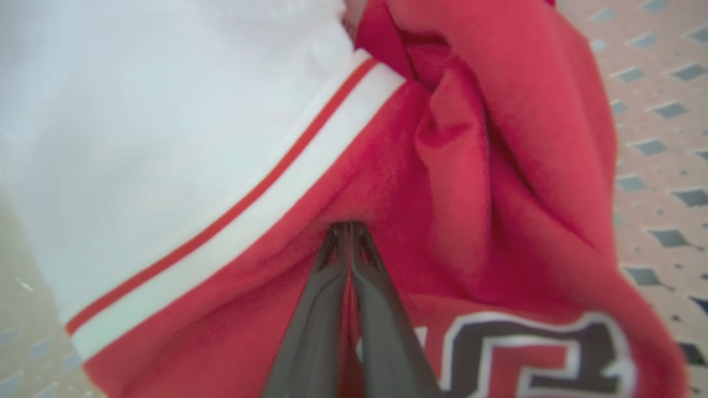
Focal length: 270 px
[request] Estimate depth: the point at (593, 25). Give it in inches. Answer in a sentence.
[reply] The point at (593, 25) sits 6.9in from the camera.
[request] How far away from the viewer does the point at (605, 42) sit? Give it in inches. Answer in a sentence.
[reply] Relative to the camera, the point at (605, 42) sits at a depth of 6.8in.
